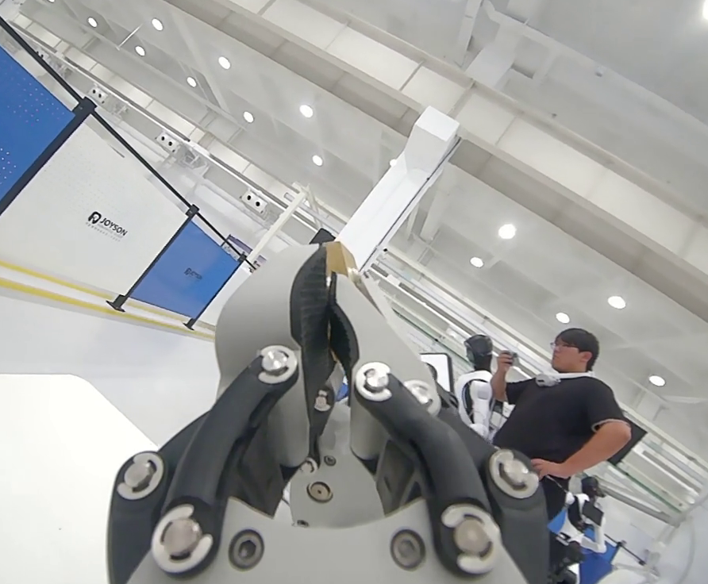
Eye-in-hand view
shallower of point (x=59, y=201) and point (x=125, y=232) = point (x=59, y=201)
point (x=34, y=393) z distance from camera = 0.48 metres
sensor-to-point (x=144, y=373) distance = 2.50 metres
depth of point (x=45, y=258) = 2.38 metres
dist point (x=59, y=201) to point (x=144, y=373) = 1.22 metres
